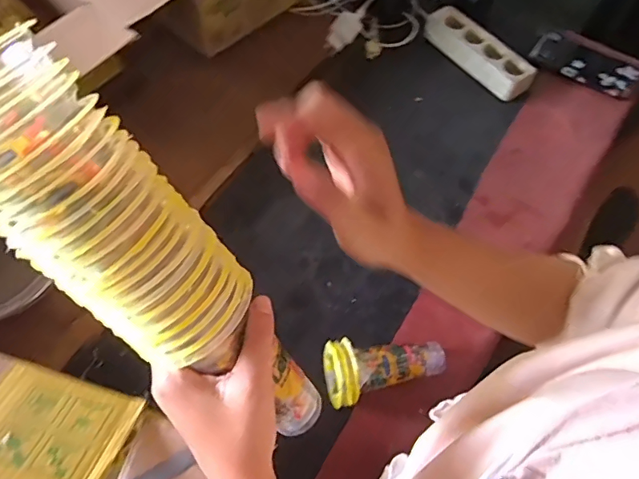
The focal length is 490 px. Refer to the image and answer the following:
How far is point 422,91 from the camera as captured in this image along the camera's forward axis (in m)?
0.794

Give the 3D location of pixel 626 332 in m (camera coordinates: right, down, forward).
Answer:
(0.179, 0.054, 0.285)

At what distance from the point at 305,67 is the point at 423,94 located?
21.6 centimetres

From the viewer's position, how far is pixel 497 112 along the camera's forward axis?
0.778 metres

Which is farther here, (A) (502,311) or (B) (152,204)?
(A) (502,311)

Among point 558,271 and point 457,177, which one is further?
point 457,177

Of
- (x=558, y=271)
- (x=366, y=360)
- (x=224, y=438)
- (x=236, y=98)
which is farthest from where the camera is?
(x=236, y=98)

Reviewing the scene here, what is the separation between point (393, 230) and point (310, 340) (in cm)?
38.0

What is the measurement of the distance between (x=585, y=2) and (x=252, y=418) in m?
1.143

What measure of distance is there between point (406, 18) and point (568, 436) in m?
0.774

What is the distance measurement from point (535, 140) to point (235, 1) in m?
0.516

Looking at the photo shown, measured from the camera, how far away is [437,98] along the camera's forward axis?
2.587ft

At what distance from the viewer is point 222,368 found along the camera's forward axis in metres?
0.280

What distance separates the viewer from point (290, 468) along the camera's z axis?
2.001 feet

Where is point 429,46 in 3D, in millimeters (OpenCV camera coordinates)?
(188, -331, 837)

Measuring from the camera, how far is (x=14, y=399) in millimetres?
465

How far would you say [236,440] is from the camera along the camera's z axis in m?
0.269

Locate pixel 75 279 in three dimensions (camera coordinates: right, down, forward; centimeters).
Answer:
(-11.5, 1.9, 23.0)

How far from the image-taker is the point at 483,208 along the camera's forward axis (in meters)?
0.709

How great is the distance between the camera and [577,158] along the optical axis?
0.750m

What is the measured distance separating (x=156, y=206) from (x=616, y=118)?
31.18 inches

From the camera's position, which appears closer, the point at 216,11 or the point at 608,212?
the point at 216,11

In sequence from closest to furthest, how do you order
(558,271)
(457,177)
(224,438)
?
1. (224,438)
2. (558,271)
3. (457,177)
